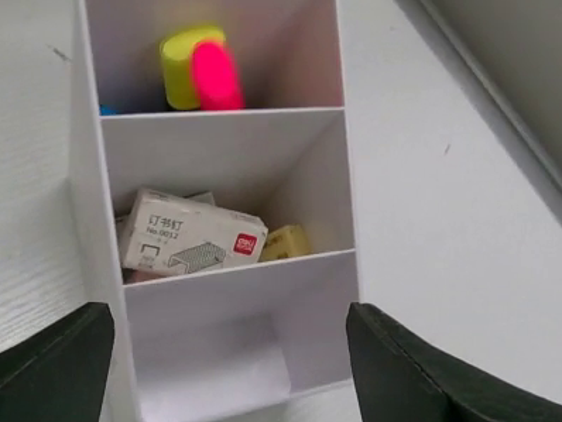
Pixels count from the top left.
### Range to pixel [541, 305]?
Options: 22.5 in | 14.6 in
14.6 in

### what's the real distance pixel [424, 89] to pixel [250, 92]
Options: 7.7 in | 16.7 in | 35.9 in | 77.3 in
7.7 in

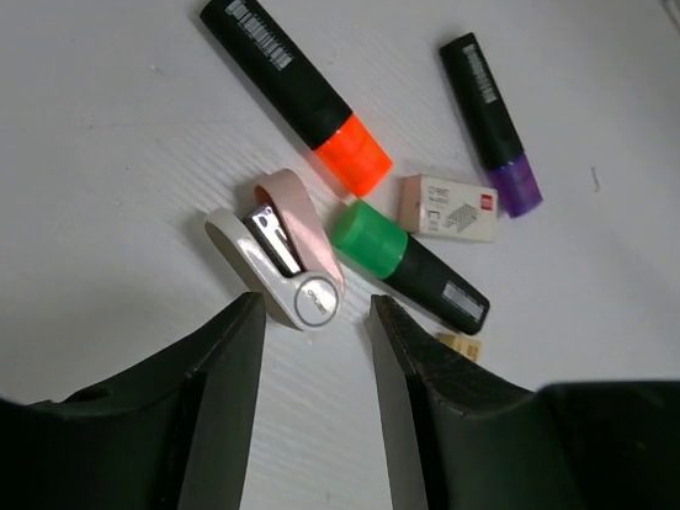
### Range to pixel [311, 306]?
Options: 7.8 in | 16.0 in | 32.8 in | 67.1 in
7.8 in

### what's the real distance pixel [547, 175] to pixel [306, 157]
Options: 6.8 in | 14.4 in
6.8 in

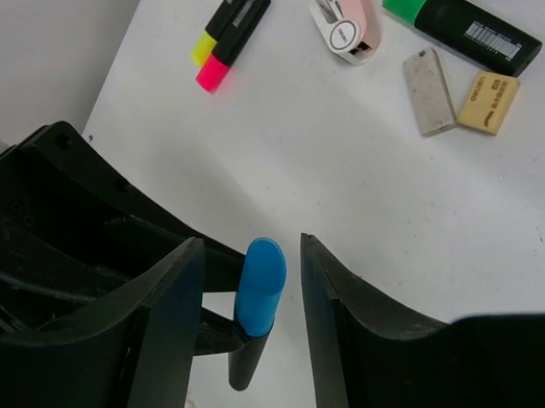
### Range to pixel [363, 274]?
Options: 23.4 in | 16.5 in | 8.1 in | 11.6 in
11.6 in

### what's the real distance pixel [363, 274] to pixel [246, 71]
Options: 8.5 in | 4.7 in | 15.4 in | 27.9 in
8.5 in

